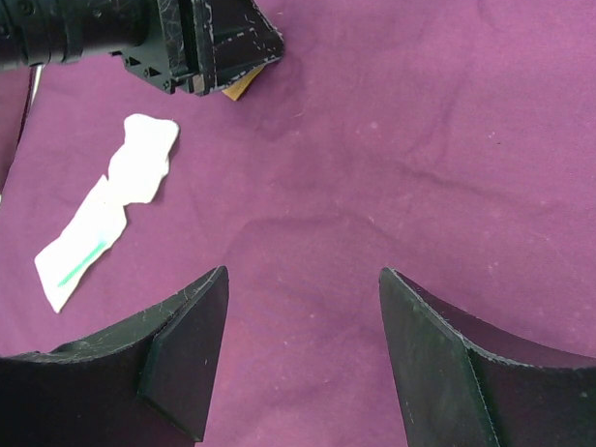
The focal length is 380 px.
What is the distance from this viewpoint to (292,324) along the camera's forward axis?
0.239 m

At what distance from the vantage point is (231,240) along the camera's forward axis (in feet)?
0.883

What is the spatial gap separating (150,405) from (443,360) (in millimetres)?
61

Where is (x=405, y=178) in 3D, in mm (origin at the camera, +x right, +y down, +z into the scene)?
(62, -26, 217)

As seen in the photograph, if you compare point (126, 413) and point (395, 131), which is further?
point (395, 131)

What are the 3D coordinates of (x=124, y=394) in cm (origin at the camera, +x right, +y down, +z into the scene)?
(-3.0, 3.0, 6.6)

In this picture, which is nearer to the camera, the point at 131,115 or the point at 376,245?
the point at 376,245

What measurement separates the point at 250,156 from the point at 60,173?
8.91 inches

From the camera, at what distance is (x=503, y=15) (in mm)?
202

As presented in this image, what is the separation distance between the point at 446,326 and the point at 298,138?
18.9 centimetres

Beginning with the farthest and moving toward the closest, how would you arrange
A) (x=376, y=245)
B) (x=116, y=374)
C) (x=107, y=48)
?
(x=376, y=245), (x=107, y=48), (x=116, y=374)

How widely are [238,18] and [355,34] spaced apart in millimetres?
74

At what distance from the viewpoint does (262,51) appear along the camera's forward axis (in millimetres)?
253

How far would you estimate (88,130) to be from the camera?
0.365 meters

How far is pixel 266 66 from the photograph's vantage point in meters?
0.274

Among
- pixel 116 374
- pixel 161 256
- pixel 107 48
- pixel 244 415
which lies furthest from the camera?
pixel 161 256

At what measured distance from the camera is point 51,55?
0.164 metres

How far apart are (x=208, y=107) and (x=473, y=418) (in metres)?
0.279

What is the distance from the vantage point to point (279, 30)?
27.2 cm

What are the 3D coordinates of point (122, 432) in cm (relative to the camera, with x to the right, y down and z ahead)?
(-3.1, 3.7, 6.7)

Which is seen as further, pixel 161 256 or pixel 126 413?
pixel 161 256

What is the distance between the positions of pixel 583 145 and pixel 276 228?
17.4 centimetres

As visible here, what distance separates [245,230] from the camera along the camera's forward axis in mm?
265
